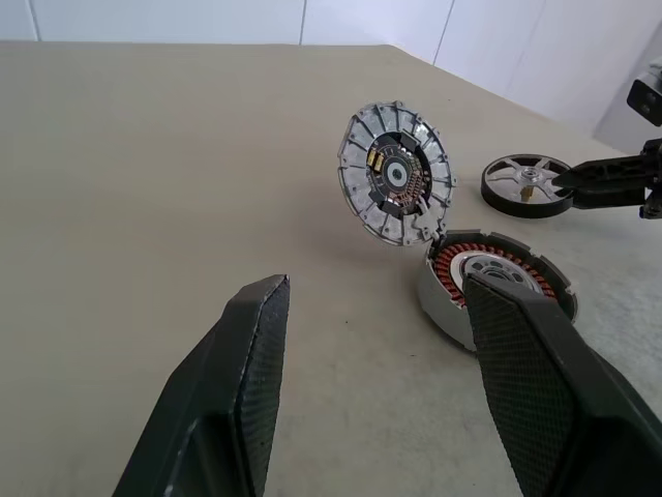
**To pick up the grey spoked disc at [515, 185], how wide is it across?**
About 0.062 metres, judging by the image.

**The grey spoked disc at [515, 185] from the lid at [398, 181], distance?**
That's roughly 0.172 metres.

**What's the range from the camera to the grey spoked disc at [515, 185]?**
About 0.367 metres from the camera.

